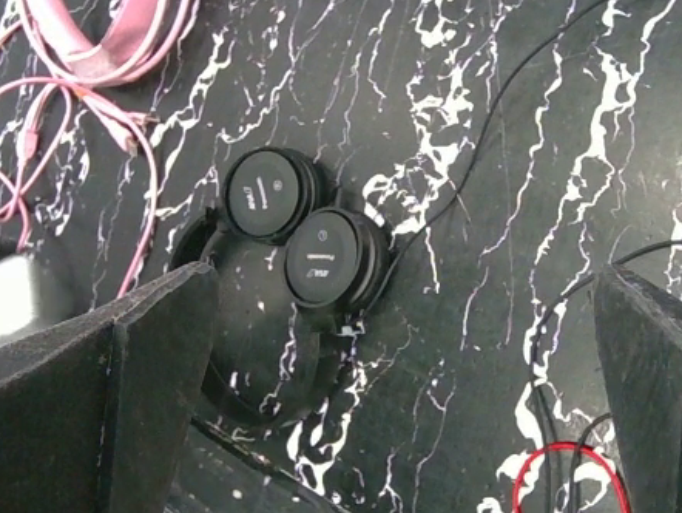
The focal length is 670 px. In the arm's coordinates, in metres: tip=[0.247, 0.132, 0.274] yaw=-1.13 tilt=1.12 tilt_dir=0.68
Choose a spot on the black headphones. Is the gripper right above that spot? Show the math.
Black headphones: pixel (273, 214)
Where the gripper would land: (619, 304)
Offset right in the picture ≈ -0.217 m
Offset up in the picture ≈ 0.065 m
Picture right, in the arm's axes = (cos(yaw), sin(yaw)) = (cos(-1.13), sin(-1.13)) = (0.427, -0.904)
Picture up, in the arm's axes = (-sin(yaw), cos(yaw)) = (0.904, 0.427)
Move = offset right × picture right + offset up × picture up = -0.217 × (0.427, -0.904) + 0.065 × (0.904, 0.427) = (-0.034, 0.224) m
Target = tip + move = (0.247, 0.132) + (-0.034, 0.224) = (0.213, 0.356) m
Length of the move = √((-0.034)² + 0.224²) = 0.227 m
Lined up (within 0.02 m)? 0.227 ≥ 0.02, so no
